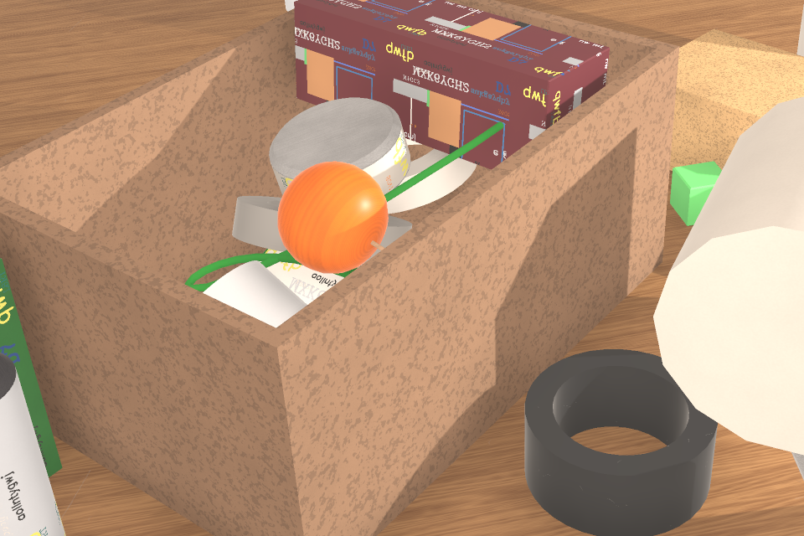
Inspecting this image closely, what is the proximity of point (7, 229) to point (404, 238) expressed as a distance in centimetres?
22.3

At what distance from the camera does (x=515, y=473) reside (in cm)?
72.9

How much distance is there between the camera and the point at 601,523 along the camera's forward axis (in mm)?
678

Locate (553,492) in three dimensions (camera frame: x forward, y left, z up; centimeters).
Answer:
(68.8, -8.4, -12.5)

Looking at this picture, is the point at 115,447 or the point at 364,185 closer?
the point at 364,185

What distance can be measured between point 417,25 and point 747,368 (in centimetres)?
44.6

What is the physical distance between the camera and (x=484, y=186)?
67.0cm

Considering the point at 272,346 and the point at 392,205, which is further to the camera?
the point at 392,205

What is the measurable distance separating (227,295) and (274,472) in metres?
0.113

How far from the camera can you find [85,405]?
0.727m

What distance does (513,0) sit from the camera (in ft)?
4.281

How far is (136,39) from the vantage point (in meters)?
1.274

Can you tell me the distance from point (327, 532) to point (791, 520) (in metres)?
0.258

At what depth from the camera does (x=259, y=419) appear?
605 mm

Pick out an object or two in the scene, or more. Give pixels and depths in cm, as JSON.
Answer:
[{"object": "cube", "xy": [693, 188], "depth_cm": 91.5}]

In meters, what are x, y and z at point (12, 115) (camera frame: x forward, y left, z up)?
(1.148, 0.362, 0.142)

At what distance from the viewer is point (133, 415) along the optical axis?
2.271 ft

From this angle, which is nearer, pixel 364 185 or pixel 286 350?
pixel 286 350
